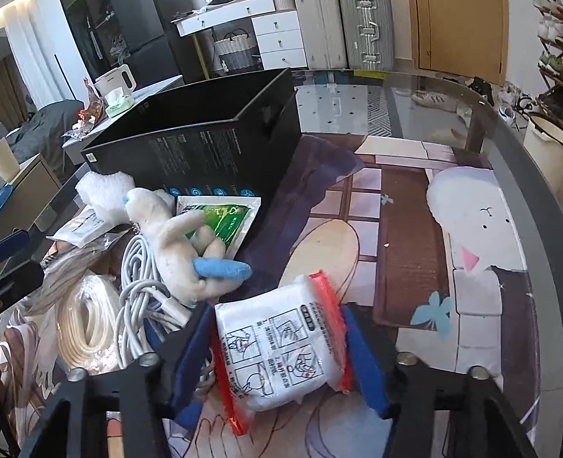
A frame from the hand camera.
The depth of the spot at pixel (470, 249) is 13.9 centimetres.
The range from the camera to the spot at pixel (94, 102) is 102.5 centimetres.
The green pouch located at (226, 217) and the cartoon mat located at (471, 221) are 17.3 centimetres apart.
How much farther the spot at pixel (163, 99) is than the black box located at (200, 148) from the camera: 10.1 centimetres.
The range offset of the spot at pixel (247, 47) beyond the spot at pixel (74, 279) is 159.2 centimetres.
